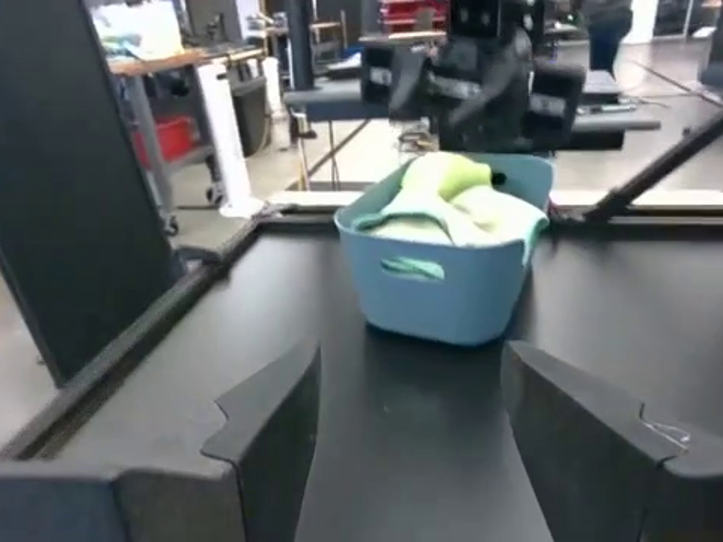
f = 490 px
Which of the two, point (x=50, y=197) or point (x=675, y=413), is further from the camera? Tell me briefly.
Comparing point (x=50, y=197) with point (x=675, y=413), the object at greater depth is point (x=50, y=197).
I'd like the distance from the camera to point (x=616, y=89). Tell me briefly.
The camera is separated from point (x=616, y=89) by 112.4 cm.
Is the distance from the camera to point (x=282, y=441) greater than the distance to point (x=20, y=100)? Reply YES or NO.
NO
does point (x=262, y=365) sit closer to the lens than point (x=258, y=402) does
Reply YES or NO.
NO
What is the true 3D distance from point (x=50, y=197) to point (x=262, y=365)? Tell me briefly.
The estimated distance from point (x=262, y=365) to point (x=50, y=197) is 142.6 cm.
